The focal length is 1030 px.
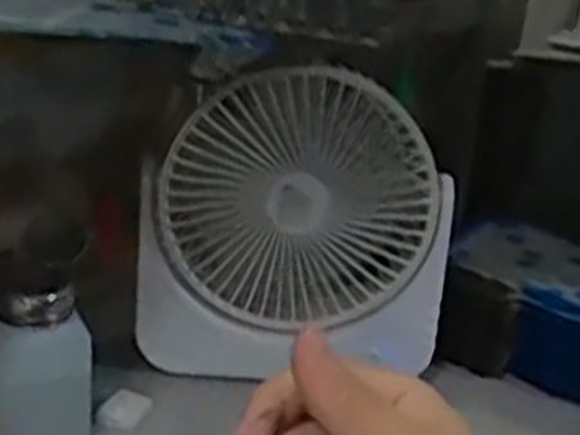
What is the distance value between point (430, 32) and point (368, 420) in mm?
508

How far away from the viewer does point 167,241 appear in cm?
62.7

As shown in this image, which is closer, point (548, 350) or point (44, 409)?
point (44, 409)

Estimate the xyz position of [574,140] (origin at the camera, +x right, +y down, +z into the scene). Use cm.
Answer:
(25.1, -6.8, 90.5)

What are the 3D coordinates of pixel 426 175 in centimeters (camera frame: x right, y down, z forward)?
(8.3, -2.5, 62.6)

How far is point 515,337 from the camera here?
2.284 feet

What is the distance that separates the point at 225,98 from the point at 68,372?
17.8cm

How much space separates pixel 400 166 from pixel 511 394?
17.1 centimetres

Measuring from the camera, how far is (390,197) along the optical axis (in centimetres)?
64.5

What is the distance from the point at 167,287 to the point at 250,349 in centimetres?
6.6

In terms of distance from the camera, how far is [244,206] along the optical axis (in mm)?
619

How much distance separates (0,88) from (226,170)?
0.24 m

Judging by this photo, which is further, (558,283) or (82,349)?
(558,283)

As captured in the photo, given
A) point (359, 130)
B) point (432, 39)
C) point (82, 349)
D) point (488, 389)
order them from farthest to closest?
point (432, 39) > point (488, 389) > point (359, 130) > point (82, 349)

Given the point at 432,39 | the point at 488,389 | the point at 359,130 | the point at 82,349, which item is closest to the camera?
the point at 82,349

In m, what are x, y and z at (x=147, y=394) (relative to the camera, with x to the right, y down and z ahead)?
(-0.086, 0.107, 0.619)

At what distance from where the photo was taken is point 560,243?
2.596 feet

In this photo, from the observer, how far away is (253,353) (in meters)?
0.65

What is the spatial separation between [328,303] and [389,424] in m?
0.29

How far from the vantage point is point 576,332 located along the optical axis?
68.1cm

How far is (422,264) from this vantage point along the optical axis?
2.122ft

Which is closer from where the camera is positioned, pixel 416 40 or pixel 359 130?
pixel 359 130

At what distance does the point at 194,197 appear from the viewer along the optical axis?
0.62 meters
